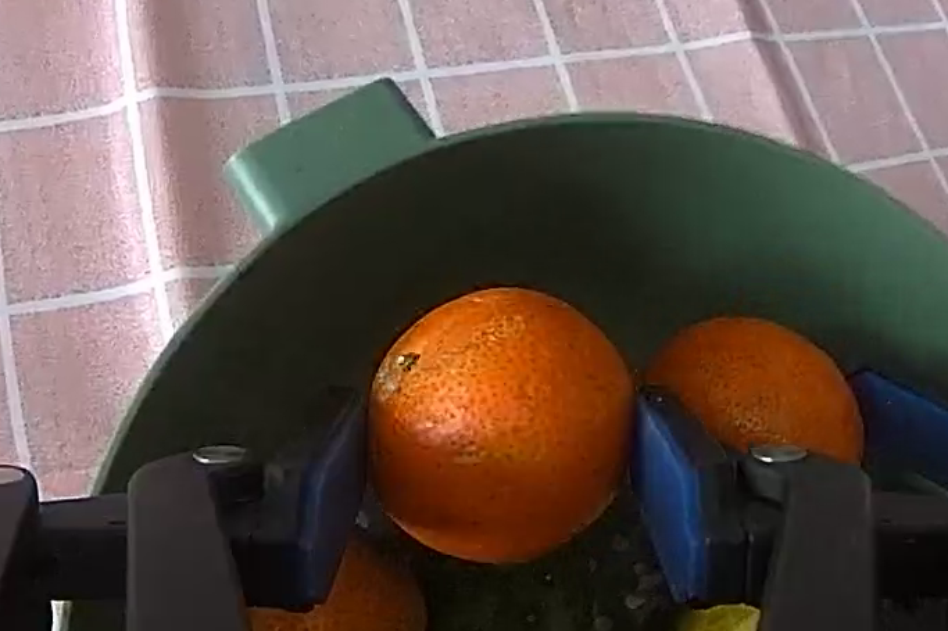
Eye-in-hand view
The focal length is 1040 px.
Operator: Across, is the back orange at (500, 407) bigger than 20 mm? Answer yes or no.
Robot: Yes
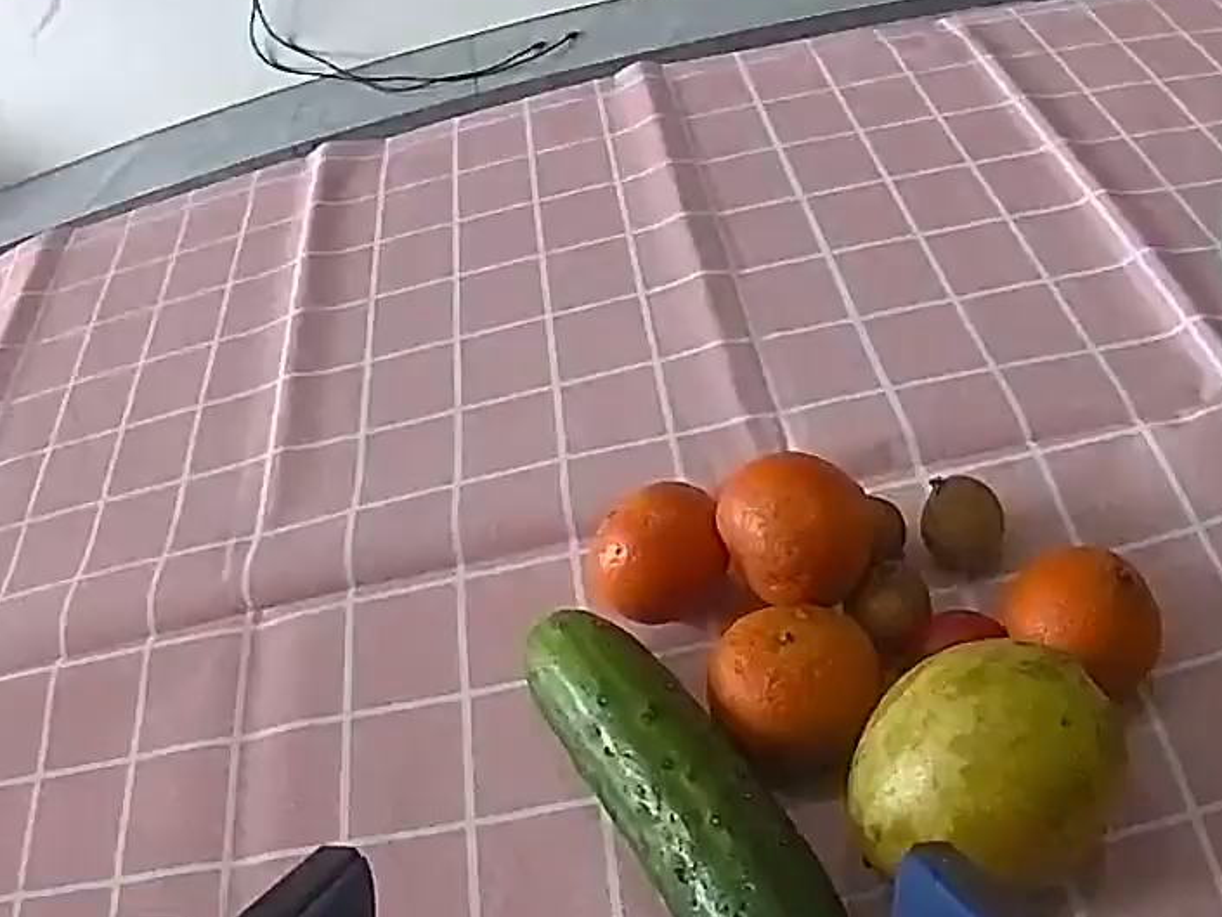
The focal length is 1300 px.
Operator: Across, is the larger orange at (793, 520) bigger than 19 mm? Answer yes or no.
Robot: Yes
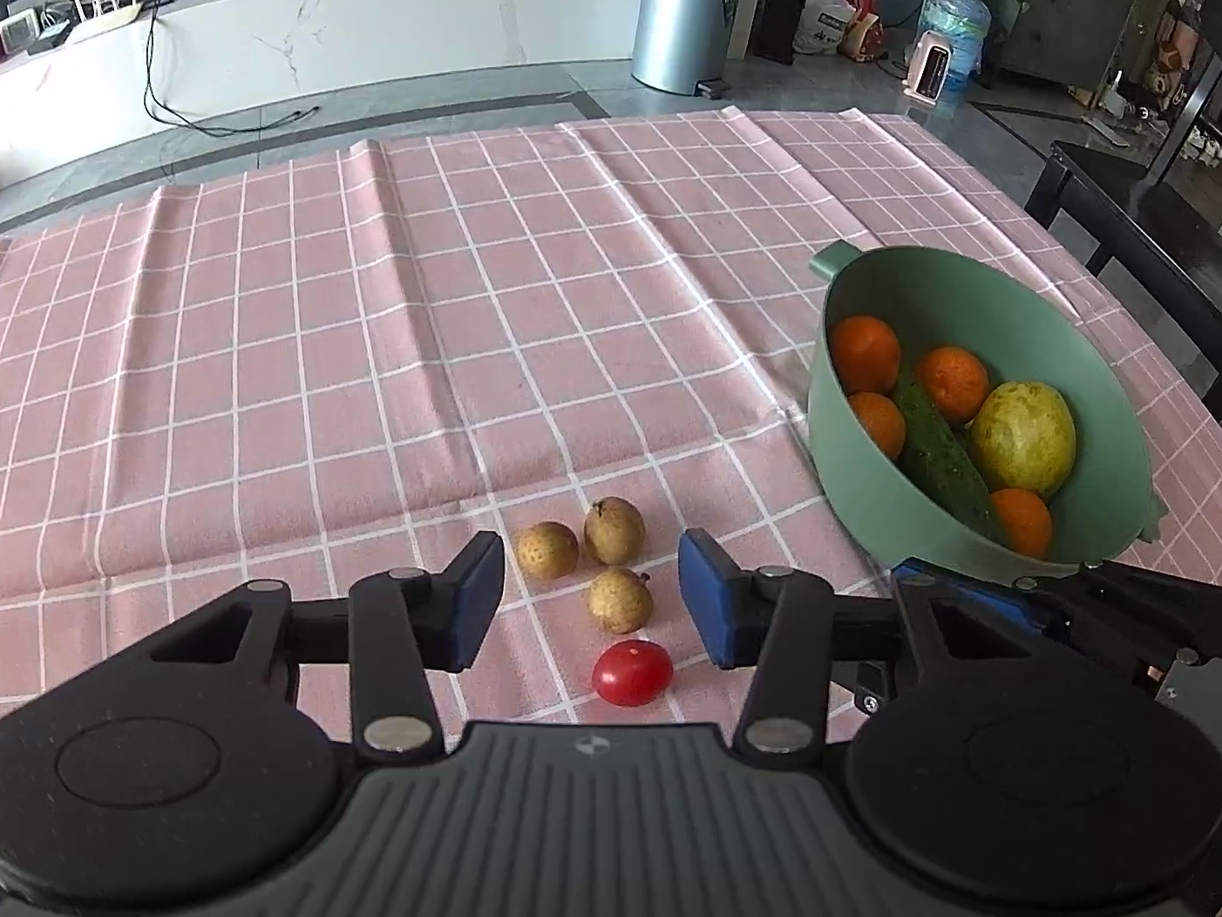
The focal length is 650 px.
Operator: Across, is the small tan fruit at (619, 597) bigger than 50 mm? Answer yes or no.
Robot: No
